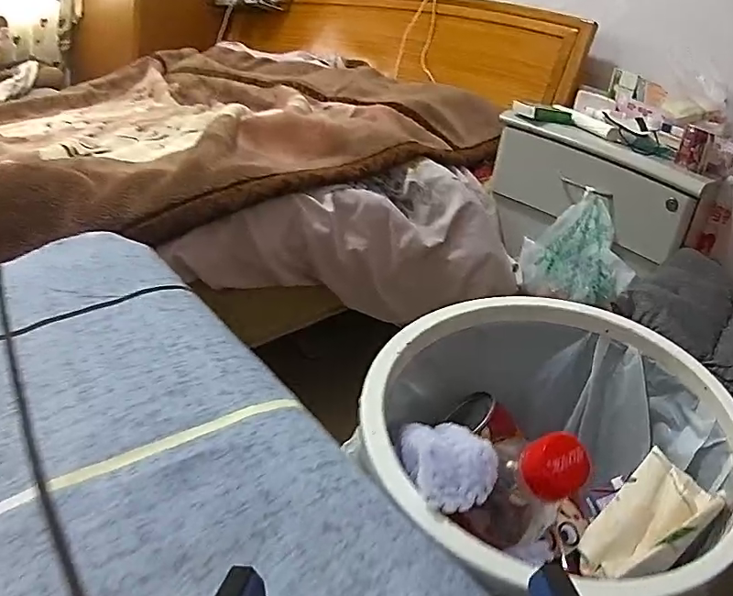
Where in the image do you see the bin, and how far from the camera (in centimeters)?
(630,590), 20.0 centimeters

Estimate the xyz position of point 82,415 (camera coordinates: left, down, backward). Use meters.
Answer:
(0.149, 0.054, -0.264)

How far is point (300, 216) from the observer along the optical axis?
78.9cm

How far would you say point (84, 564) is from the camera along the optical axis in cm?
18.8

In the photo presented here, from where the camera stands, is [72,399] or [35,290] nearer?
[72,399]

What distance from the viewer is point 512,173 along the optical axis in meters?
1.049

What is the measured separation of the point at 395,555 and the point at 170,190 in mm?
583

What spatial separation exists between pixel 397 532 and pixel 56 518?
0.152 meters

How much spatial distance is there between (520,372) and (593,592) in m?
0.212

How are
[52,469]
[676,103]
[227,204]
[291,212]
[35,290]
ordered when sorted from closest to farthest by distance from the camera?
[52,469] < [35,290] < [227,204] < [291,212] < [676,103]

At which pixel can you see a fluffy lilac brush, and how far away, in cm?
(447, 466), 24.7 cm

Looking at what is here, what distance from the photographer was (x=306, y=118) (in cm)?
101.7

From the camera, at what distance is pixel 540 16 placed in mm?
1309

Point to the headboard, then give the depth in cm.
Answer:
(493, 39), 140.7 cm

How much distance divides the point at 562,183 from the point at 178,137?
0.720 metres

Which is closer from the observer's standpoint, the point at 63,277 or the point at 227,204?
the point at 63,277

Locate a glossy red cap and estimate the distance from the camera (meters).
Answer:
(554,463), 0.235 meters

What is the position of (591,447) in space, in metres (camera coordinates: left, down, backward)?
(-0.174, 0.110, -0.399)

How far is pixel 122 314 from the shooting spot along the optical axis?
36.0cm

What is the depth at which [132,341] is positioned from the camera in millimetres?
332

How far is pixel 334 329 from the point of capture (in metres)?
1.012
